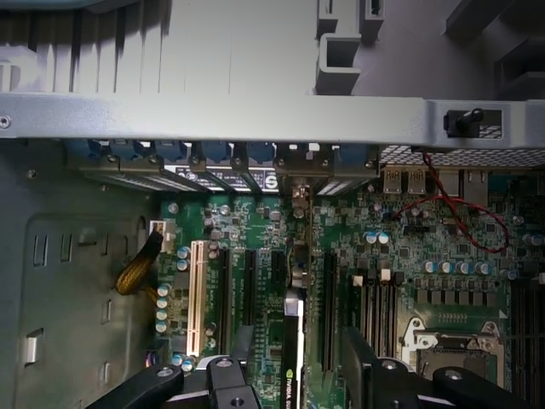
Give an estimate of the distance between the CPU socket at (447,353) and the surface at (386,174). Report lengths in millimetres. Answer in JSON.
{"result_mm": 144}
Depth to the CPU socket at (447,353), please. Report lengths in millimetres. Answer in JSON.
{"result_mm": 253}
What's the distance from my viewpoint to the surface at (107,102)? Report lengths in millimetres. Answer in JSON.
{"result_mm": 119}
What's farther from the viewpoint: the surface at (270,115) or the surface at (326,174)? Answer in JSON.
{"result": "surface at (326,174)"}
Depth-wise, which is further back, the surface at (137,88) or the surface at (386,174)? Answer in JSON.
{"result": "surface at (137,88)"}
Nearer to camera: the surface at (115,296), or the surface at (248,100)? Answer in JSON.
{"result": "surface at (248,100)"}
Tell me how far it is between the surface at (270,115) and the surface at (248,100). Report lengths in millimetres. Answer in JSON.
{"result_mm": 10}
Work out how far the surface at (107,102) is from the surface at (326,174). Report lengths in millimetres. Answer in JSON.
{"result_mm": 95}
